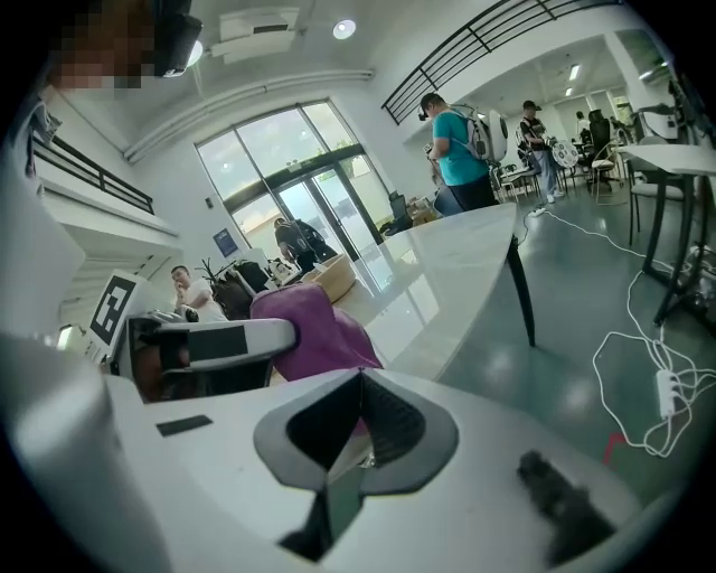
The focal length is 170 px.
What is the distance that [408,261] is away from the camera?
447 mm

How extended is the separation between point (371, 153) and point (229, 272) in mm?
3931

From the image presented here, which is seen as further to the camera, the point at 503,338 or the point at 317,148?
the point at 317,148

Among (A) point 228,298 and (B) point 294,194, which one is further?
(B) point 294,194

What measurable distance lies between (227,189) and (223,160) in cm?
70.3

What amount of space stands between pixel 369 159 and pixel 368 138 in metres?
0.523

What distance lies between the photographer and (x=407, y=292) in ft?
1.010

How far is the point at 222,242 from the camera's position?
2.358m

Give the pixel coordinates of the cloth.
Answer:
(313,335)

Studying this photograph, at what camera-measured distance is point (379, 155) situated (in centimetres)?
344.5

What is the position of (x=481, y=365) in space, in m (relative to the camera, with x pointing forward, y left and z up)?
(0.740, -0.641, -0.432)

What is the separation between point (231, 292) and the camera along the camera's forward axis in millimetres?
1895

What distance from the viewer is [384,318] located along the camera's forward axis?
27.6 cm

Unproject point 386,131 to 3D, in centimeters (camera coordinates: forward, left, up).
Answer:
(343.7, -63.9, 394.3)

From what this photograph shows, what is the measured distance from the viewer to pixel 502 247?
250 millimetres

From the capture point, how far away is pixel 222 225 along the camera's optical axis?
2.335 metres

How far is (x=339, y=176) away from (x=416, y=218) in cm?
196.5

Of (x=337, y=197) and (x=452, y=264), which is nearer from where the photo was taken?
(x=452, y=264)
